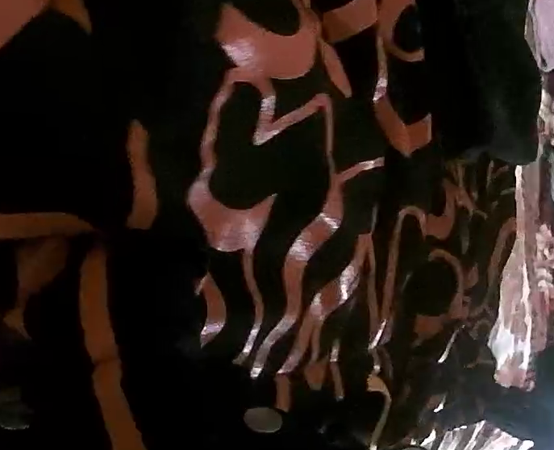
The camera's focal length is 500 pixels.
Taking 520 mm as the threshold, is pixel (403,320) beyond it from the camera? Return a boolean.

false

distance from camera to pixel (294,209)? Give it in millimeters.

174

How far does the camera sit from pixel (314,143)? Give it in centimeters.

17.4

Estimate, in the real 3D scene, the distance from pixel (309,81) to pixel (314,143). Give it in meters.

0.022

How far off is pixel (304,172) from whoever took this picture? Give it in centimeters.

17.3

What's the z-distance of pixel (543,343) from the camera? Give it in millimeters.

864

